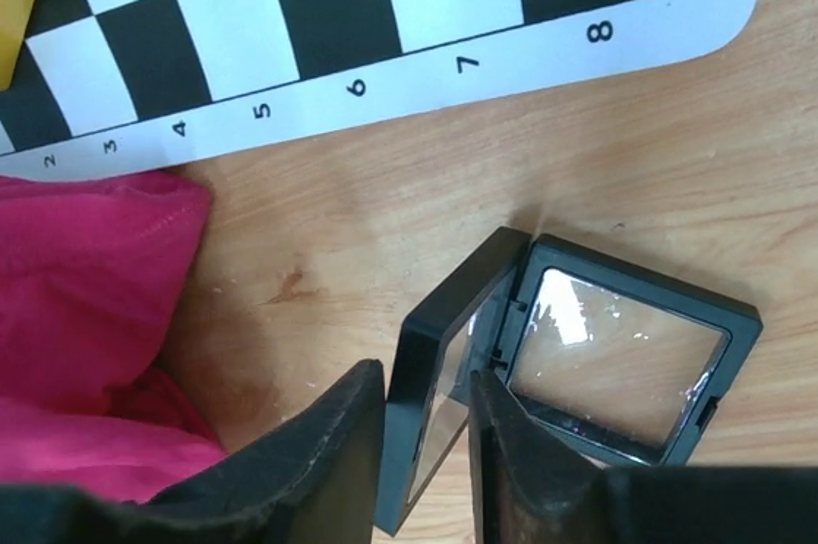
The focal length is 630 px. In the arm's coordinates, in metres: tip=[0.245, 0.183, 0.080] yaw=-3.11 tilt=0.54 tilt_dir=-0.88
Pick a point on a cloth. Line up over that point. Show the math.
Cloth: at (9, 288)
Going straight down, the gripper lands at: (423, 374)
Offset right in the picture ~ -0.163 m
Offset up in the picture ~ -0.009 m (measured in the arm's xy plane; from this camera angle, the point appears above the landing spot)
Picture right, in the arm's axes = (cos(yaw), sin(yaw)) = (cos(-3.11), sin(-3.11)) = (-1.000, -0.032)
Picture up, in the arm's axes = (-sin(yaw), cos(yaw)) = (0.032, -1.000)
Move = offset right * picture right + offset up * picture up = -0.163 * (-1.000, -0.032) + (-0.009) * (0.032, -1.000) = (0.163, 0.014) m
New position = tip + move = (0.245, 0.183) + (0.163, 0.014) = (0.408, 0.197) m
Distance to move = sqrt(0.163**2 + 0.014**2) = 0.164 m
Lined up before the move (within 0.02 m)? 0.164 >= 0.02, so no
